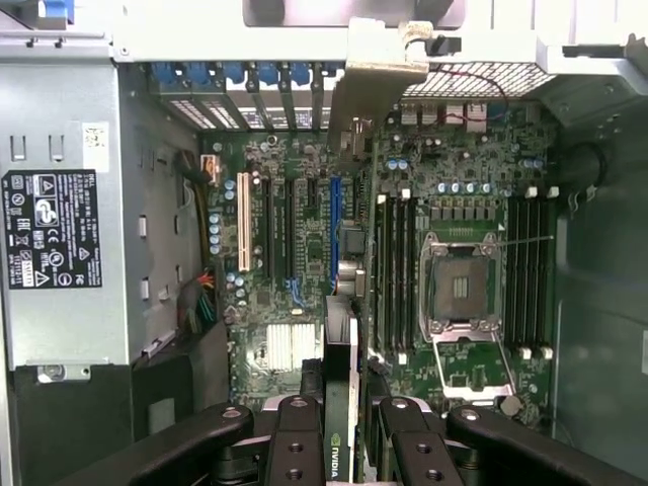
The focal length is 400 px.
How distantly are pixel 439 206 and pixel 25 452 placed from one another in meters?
0.344

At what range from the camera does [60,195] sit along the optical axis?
8.32 inches

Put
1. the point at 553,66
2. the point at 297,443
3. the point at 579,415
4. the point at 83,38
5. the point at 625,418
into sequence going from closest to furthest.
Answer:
1. the point at 297,443
2. the point at 83,38
3. the point at 553,66
4. the point at 625,418
5. the point at 579,415

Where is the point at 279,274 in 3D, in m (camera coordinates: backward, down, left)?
(-0.364, 0.025, 0.039)

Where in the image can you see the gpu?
(342, 405)

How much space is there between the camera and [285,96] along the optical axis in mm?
262

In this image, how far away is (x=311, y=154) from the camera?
358 mm

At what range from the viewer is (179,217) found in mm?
310

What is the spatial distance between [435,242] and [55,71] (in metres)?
0.304

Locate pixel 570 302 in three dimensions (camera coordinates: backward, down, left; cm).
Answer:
(-35.4, 4.9, -22.2)

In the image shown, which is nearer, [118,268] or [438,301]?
[118,268]

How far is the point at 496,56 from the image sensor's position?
20.9cm

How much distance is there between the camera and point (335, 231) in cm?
35.8

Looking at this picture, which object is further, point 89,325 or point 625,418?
point 625,418

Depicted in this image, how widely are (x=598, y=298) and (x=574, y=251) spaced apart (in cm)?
4.9

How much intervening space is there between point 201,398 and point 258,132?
0.224m

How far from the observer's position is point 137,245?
0.764 ft

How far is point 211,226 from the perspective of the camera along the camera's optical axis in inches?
13.95

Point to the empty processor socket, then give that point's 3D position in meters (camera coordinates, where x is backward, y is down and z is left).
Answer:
(462, 290), at (-0.369, 0.039, -0.129)
